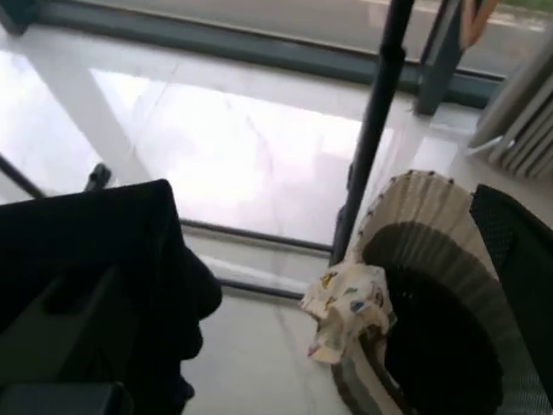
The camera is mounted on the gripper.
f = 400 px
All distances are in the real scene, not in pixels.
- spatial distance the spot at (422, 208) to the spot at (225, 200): 0.567 m
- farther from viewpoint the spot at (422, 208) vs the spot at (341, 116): the spot at (341, 116)
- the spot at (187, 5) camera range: 1.256 m
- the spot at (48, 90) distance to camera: 1.249 m
